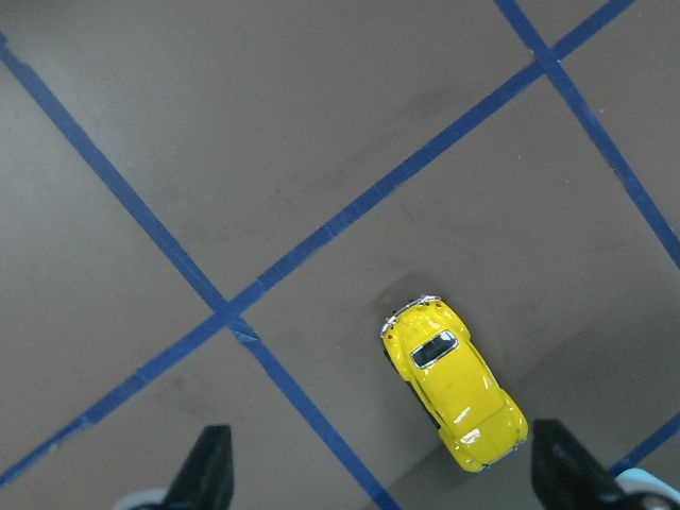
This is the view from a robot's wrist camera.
Depth estimate for the point at (x=604, y=88), please. -> approximately 29.1 centimetres
Work out how far the point at (x=9, y=252) is from the point at (x=51, y=378). -> approximately 7.7 centimetres
Give an estimate of the distance between the point at (x=367, y=436) and the point at (x=505, y=114). -> approximately 21.2 centimetres
Tell me the distance between the camera and the point at (x=9, y=252). -> approximately 27.9 centimetres
